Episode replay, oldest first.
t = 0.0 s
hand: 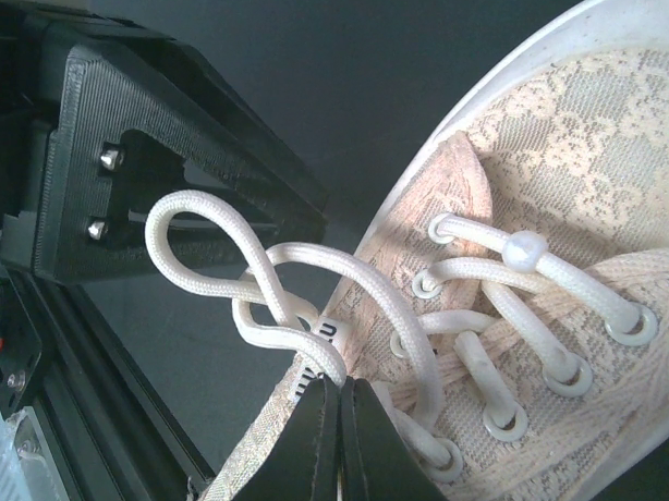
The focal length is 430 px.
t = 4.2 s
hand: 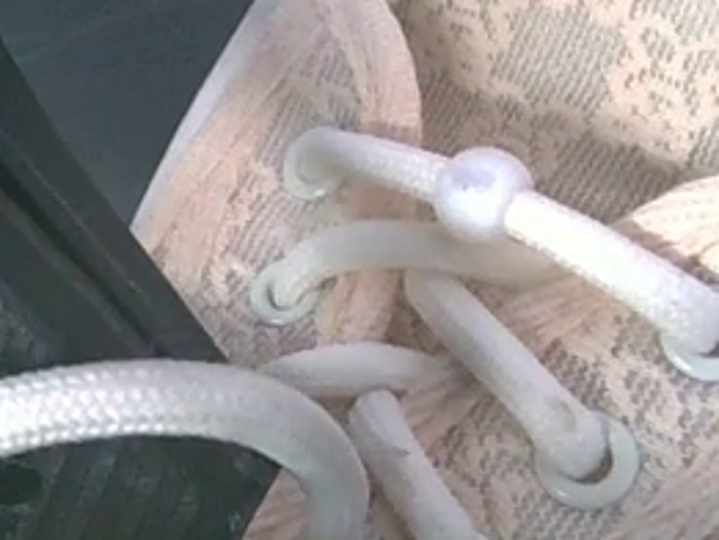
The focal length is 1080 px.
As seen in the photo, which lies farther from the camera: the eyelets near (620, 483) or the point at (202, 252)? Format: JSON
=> {"answer": "point at (202, 252)"}
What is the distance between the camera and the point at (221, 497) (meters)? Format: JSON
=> {"answer_m": 0.080}
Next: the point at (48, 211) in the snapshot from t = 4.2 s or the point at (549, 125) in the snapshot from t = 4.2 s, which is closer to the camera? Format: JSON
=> {"answer": "point at (48, 211) in the snapshot from t = 4.2 s"}
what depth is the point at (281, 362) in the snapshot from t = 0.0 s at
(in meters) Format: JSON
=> {"answer_m": 0.198}
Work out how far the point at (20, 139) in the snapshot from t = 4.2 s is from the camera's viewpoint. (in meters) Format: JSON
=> {"answer_m": 0.082}
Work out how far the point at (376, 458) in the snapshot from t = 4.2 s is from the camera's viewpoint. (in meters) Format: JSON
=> {"answer_m": 0.104}
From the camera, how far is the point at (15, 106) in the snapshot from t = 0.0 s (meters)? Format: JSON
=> {"answer_m": 0.104}
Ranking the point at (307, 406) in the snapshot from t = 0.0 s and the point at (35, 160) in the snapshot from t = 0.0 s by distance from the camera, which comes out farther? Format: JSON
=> {"answer": "point at (35, 160) in the snapshot from t = 0.0 s"}
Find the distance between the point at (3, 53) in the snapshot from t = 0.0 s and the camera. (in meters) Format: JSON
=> {"answer_m": 0.097}
